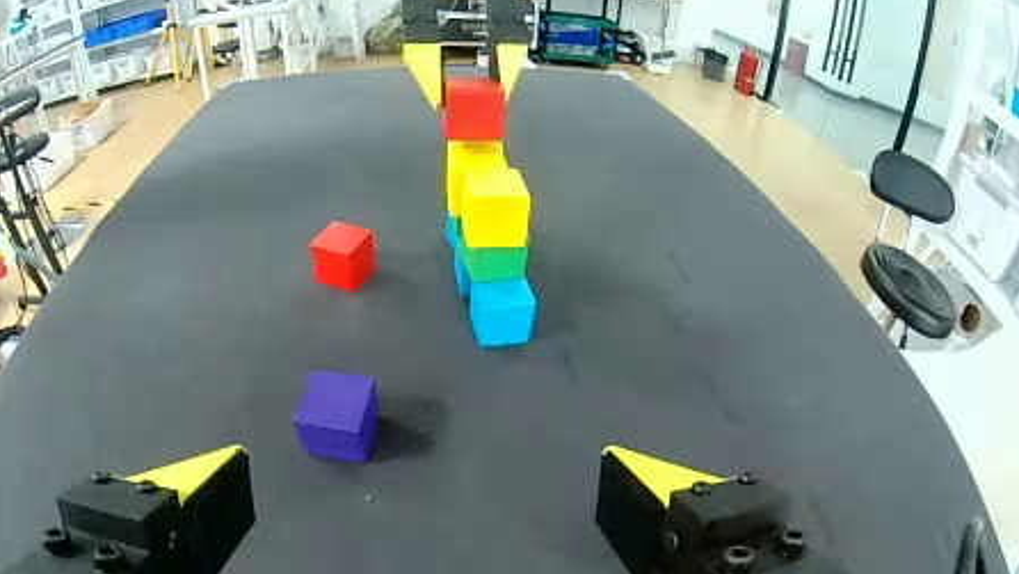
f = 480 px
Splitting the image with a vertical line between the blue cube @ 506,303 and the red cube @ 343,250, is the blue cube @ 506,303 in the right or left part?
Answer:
right
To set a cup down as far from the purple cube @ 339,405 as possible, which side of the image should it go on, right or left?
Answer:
right
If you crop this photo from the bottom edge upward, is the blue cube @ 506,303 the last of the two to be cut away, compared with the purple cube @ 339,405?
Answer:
yes
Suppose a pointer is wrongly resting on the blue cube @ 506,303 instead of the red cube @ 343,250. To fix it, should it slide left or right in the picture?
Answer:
left
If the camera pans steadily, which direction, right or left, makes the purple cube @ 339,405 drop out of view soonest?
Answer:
right
